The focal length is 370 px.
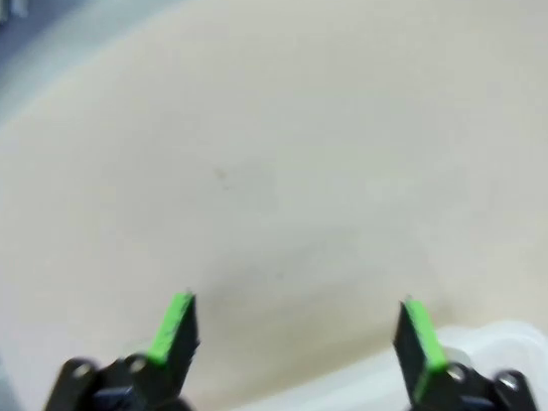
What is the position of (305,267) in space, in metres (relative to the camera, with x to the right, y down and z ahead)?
(0.024, 0.046, 0.269)

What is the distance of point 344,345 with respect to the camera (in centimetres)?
26.0

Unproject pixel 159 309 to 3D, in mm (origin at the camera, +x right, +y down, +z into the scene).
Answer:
(-94, 85, 281)

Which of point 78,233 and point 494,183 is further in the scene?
point 78,233

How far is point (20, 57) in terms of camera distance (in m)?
1.230

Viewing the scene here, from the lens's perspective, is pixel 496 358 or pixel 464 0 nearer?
pixel 496 358

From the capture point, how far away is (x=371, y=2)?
0.921ft

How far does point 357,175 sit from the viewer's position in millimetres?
270

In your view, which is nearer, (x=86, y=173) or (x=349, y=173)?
(x=349, y=173)

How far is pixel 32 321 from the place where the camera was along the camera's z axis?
29.7cm

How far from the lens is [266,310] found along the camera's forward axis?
0.270m

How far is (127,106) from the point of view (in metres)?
0.300

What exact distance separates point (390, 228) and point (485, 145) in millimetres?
106

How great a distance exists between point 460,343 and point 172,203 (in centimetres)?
25.7

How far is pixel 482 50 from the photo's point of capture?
265 mm

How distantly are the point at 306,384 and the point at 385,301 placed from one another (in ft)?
0.292

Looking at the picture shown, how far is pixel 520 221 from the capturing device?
250mm

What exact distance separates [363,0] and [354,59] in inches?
2.52

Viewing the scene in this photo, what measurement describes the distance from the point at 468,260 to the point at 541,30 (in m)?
0.242

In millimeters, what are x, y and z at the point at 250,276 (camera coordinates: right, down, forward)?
(-18, 54, 274)

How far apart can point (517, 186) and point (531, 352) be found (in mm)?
142
